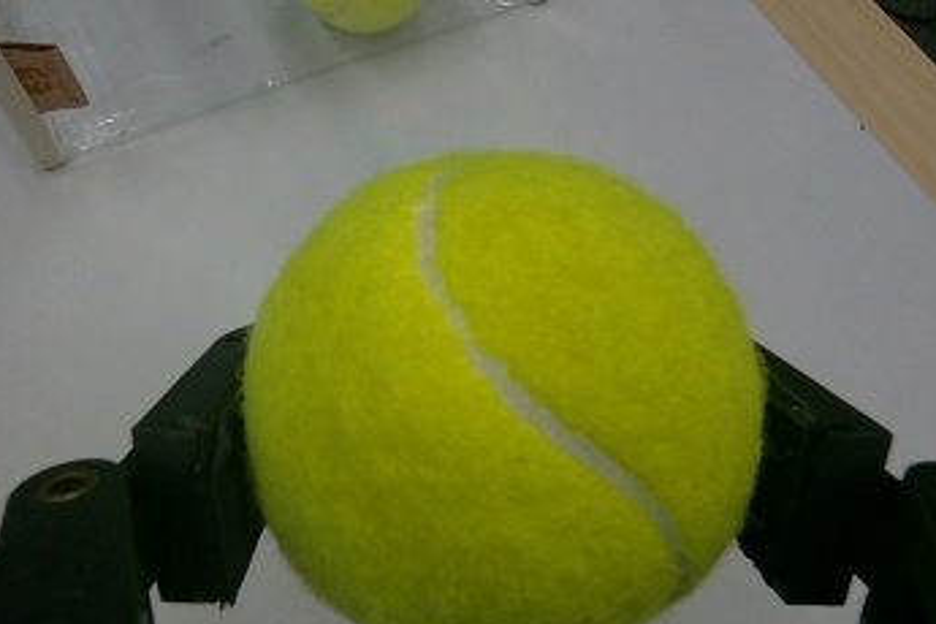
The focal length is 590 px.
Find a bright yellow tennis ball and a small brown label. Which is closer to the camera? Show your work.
Bright yellow tennis ball: at (505, 375), depth ≈ 5.3 cm
Small brown label: at (36, 61), depth ≈ 20.1 cm
Depths: 5.3 < 20.1
Closer: bright yellow tennis ball
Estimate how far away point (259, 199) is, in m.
0.247
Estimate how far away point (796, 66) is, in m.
0.297
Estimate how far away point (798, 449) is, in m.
0.071
